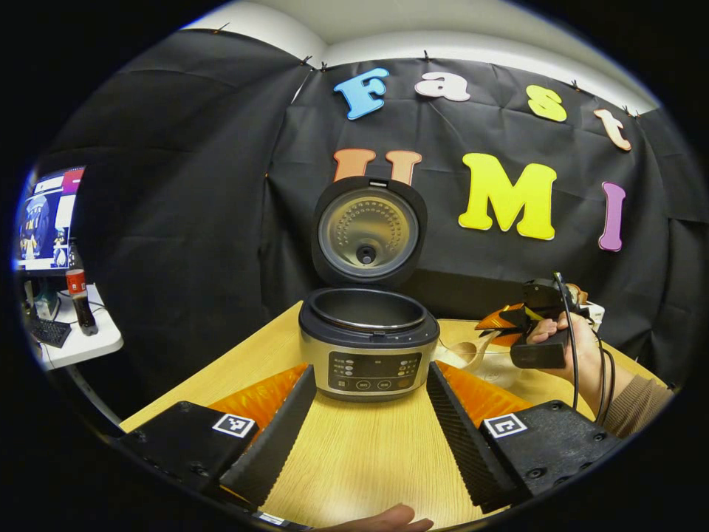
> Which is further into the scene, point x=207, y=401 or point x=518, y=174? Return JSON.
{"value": "point x=518, y=174"}
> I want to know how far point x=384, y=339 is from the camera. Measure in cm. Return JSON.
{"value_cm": 25.5}
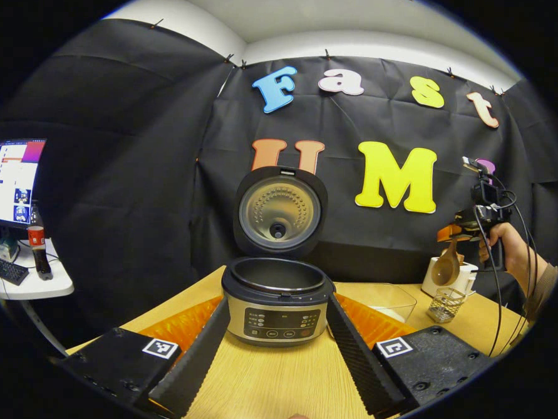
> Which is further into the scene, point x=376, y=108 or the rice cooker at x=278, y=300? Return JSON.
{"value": "point x=376, y=108"}
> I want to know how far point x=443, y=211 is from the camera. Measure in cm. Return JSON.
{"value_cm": 55.7}
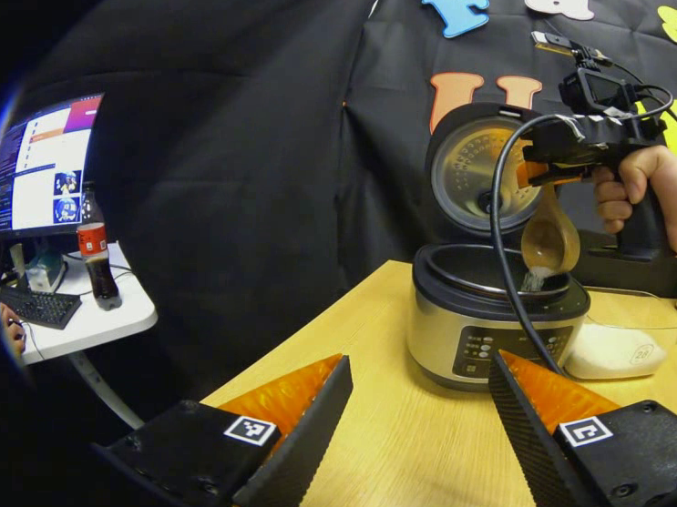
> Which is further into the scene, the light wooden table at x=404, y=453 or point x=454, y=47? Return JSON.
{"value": "point x=454, y=47"}
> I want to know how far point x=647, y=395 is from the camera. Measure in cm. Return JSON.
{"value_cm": 15.4}
